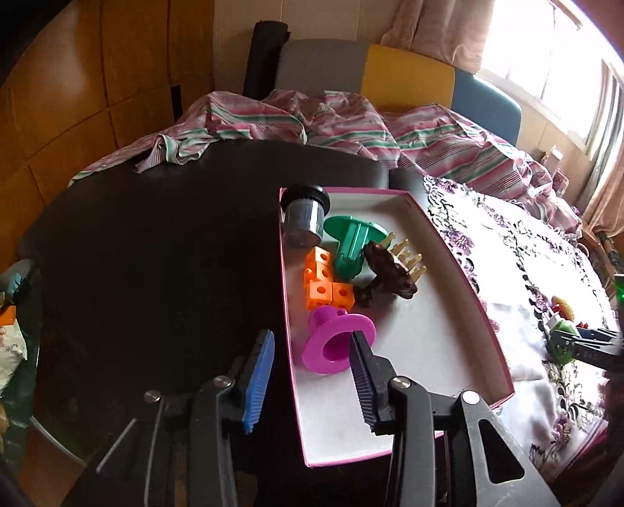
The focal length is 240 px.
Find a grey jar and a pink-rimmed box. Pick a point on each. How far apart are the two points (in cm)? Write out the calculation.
Grey jar: at (304, 218), depth ≈ 23.7 cm
Pink-rimmed box: at (448, 312), depth ≈ 22.2 cm
Gap across the image ≈ 18.0 cm
Depth gap = 23.7 − 22.2 = 1.5 cm
Straight-line distance = √(gap across the image² + depth gap²) = √(18.0² + 1.5²) = 18.1 cm
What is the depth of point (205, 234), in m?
0.28
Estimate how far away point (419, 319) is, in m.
0.22
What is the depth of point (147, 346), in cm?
18.4
